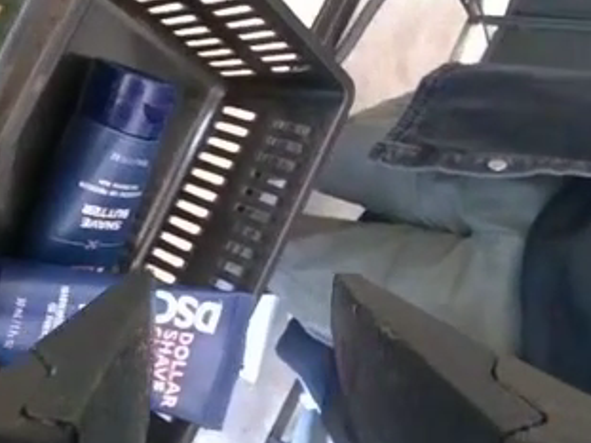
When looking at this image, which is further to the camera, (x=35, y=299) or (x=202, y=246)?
(x=202, y=246)

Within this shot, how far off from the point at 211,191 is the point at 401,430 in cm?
17.4

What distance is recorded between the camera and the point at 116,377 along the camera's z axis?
70mm

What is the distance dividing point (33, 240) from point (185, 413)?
0.08 meters

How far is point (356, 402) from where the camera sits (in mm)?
92

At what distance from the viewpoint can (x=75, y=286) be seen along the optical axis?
18.8 cm

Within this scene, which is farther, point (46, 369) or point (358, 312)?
point (358, 312)

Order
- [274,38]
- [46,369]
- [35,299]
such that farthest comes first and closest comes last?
[274,38], [35,299], [46,369]

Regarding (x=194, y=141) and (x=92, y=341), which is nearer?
(x=92, y=341)

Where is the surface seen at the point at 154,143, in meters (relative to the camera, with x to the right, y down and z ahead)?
(-0.049, -0.027, 0.208)

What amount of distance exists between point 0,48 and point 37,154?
0.256 feet

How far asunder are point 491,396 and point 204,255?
0.18 meters

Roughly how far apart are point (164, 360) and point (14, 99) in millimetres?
98

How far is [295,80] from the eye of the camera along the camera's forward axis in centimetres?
23.3

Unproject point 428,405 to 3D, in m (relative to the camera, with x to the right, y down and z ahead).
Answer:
(0.014, 0.020, 0.073)

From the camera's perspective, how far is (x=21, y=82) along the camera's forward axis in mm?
147

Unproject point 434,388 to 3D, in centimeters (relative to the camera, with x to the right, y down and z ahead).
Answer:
(1.5, 1.8, 7.2)

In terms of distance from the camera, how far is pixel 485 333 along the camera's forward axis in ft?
2.09

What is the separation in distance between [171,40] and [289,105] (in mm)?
51

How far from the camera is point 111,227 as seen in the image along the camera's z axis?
207mm

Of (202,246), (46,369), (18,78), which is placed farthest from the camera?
(202,246)

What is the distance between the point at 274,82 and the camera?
0.24 meters

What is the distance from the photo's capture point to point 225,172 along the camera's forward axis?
24.2cm
